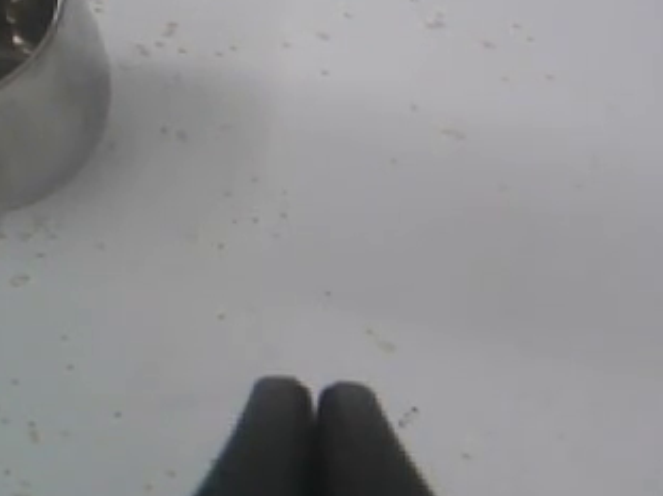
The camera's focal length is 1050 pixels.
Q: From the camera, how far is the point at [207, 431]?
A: approximately 12.2 in
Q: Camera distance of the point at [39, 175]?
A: approximately 12.1 in
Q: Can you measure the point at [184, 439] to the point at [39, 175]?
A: approximately 3.5 in
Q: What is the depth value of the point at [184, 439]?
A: approximately 12.1 in
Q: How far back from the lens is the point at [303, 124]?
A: approximately 13.9 in
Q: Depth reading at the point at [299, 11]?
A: approximately 14.6 in
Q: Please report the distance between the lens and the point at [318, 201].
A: approximately 13.4 in
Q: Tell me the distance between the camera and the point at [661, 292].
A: approximately 13.0 in
